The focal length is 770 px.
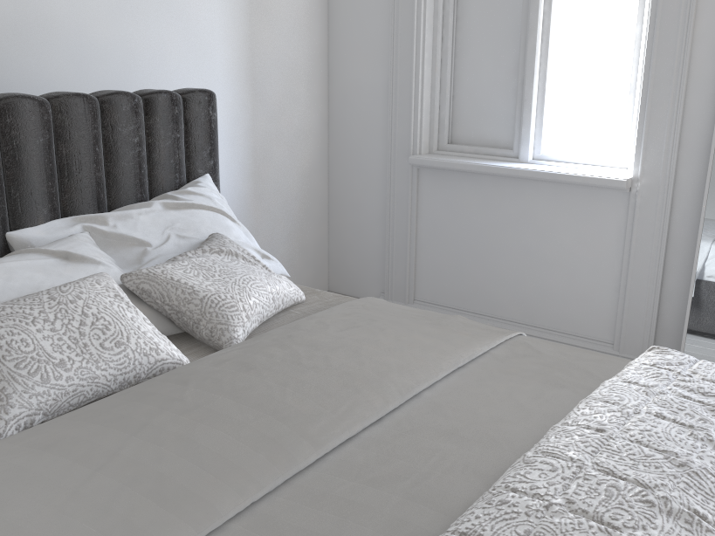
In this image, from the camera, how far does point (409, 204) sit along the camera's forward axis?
3.93m

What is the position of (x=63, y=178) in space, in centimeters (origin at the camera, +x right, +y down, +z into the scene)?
(-90, -27, 241)

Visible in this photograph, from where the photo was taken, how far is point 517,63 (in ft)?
11.9

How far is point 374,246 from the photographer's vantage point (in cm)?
415

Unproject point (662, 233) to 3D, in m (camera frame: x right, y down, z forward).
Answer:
(1.28, -0.14, 3.20)

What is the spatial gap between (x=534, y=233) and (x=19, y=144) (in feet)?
7.30

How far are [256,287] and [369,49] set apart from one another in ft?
6.78

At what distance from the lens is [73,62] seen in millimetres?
2924

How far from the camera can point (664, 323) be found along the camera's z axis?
329 cm

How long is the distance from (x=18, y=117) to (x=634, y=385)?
1.81 m

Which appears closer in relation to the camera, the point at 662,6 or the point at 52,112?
the point at 52,112

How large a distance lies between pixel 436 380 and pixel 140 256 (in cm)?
108

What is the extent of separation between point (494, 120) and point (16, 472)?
2.88 meters

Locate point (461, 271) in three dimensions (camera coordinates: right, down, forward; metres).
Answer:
(0.52, 0.02, 3.86)

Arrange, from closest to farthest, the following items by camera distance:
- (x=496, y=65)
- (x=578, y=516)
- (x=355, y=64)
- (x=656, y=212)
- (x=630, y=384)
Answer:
(x=578, y=516), (x=630, y=384), (x=656, y=212), (x=496, y=65), (x=355, y=64)

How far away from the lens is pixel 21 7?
8.97 feet

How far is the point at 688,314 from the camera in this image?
123 inches

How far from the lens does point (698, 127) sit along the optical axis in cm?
305

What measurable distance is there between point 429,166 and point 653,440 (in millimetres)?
2456

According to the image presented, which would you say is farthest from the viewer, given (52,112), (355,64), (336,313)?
(355,64)

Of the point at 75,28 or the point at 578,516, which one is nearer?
the point at 578,516

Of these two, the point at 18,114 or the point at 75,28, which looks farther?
the point at 75,28

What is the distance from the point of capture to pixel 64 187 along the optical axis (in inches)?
95.4
